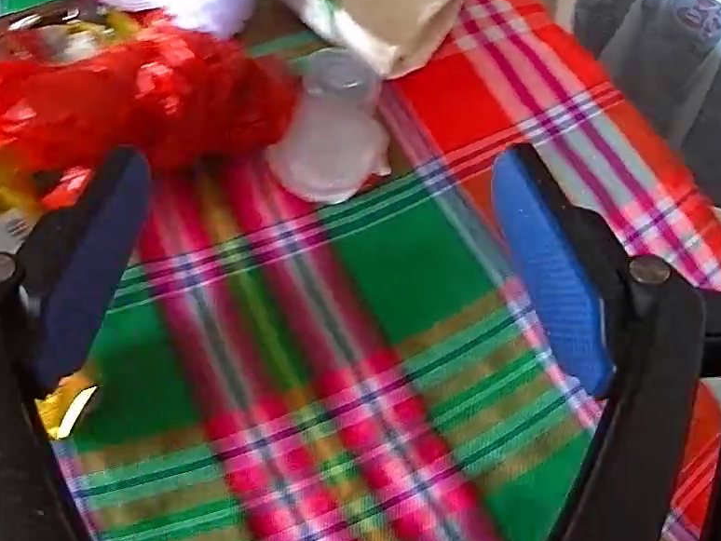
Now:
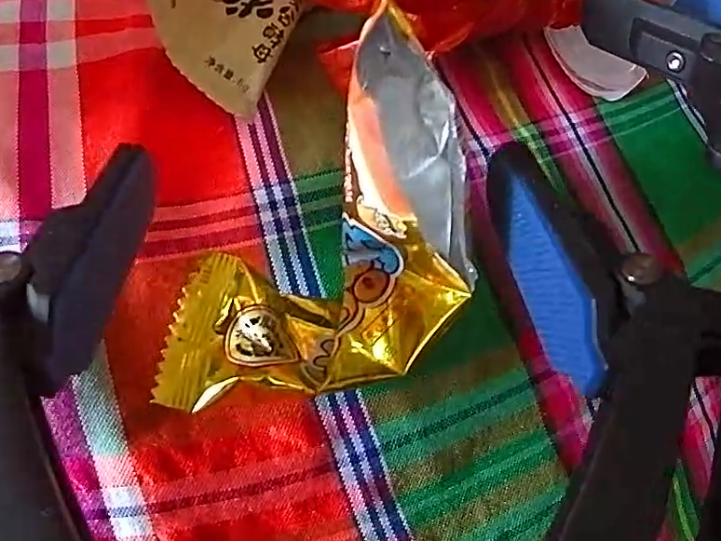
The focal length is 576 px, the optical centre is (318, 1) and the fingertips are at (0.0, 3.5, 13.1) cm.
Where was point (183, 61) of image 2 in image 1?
out of view
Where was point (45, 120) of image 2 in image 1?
out of view
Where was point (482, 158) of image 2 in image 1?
[185, 272]
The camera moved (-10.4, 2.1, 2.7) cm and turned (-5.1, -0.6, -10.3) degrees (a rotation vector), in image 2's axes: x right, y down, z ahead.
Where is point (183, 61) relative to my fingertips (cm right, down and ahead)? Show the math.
In image 1: out of view, so can't triangulate
Depth ≈ 14.0 cm
Right of the camera = (x − centre x) × depth / focal length = (183 − 318) × 14.0 / 576 = -3.3 cm
Down from the camera = (y − centre y) × depth / focal length = (61 − 1) × 14.0 / 576 = 1.5 cm
Offset = (right, down, depth) − fingertips = (-3.3, 1.5, 14.0) − (0.0, 3.5, 13.1) = (-3.3, -2.0, 0.9) cm
Would closing now pinch that exact spot? maybe
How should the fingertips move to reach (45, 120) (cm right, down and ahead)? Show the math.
In image 1: out of view, so can't triangulate
Depth ≈ 13.3 cm
Right of the camera ≈ -7.0 cm
Down from the camera ≈ 3.1 cm
Offset = (right, down, depth) − fingertips = (-7.0, 3.1, 13.3) − (0.0, 3.5, 13.1) = (-7.0, -0.4, 0.2) cm
Would closing now pinch that exact spot? no
